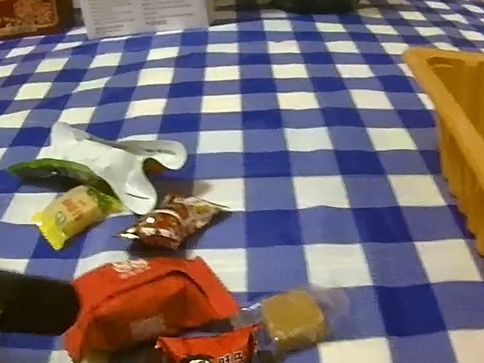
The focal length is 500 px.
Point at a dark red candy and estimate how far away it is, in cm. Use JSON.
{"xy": [175, 219], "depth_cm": 23.1}
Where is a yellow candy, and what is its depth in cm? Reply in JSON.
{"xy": [73, 212], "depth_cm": 25.1}
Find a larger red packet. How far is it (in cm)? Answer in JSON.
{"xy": [145, 305], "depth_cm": 18.3}
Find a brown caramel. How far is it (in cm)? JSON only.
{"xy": [294, 312], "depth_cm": 18.8}
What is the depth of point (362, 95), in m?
0.344
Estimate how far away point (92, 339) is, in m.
0.176
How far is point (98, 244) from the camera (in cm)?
24.3
